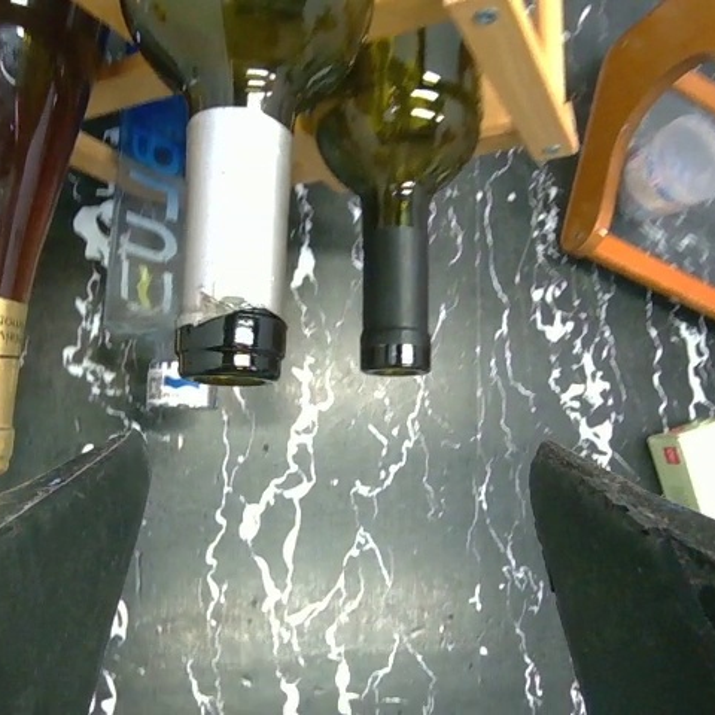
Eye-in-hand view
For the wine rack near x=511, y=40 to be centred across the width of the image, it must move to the left.
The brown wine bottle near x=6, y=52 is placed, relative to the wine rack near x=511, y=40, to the left in this shot.
